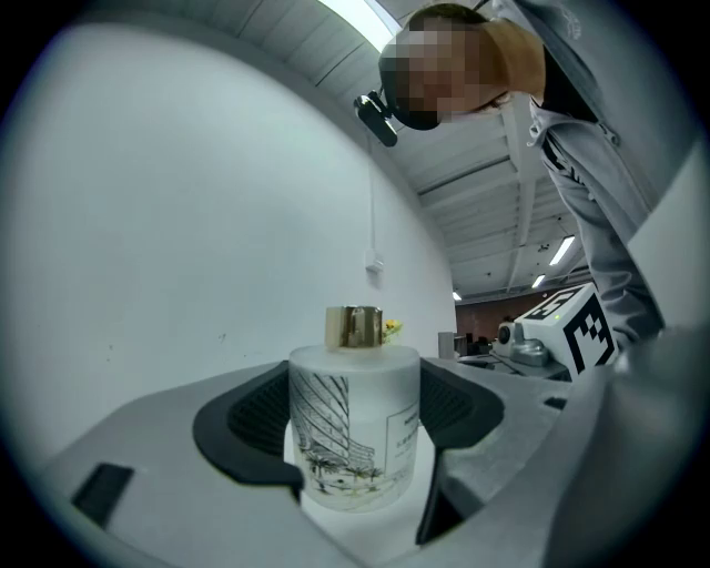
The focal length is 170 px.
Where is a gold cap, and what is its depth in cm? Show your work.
Location: (351, 326)
Edges: (326, 327), (381, 327)
Apparent size = 381 − 326 = 55 px
Actual size ≈ 2.7 cm
Distance from the camera = focal length × actual size ÷ apparent size = 170 × 2.7 ÷ 55 = 8.3 cm
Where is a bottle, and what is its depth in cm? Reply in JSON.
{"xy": [353, 387], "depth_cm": 5.8}
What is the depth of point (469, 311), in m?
6.012
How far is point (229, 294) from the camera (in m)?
0.331
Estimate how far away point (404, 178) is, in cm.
146.3
